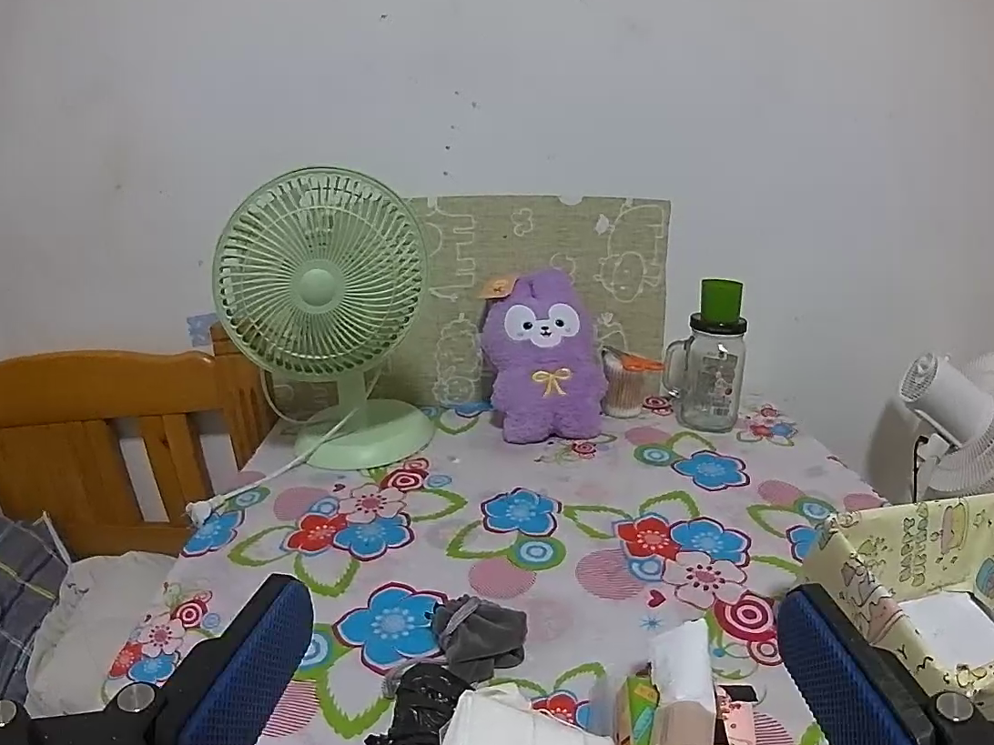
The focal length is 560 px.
Does nudging the purple plush toy toward the left edge of the picture mean closing in on the green lid sideways?
A. yes
B. no
Answer: B
Subtracting the camera distance of the grey sock @ (481, 634) from that of the purple plush toy, is the result negative or positive?
A. positive
B. negative
Answer: A
To push the purple plush toy closer to the green lid, which way in the camera image should the gripper shove it, right or left?
A. left
B. right
Answer: B
If this photo were flipped horizontally, left to right, would the white tissue pack be on the right or left side of the grey sock @ (481, 634)?
A. right
B. left
Answer: B
In a frame centered on the grey sock @ (481, 634) with image x pointing right, is the x coordinate of the beige roll positive or negative?
A. negative
B. positive
Answer: B
Looking at a see-through print of this image from the printed side, is the green desk fan to the right or left of the white tissue pack?
A. left
B. right
Answer: A
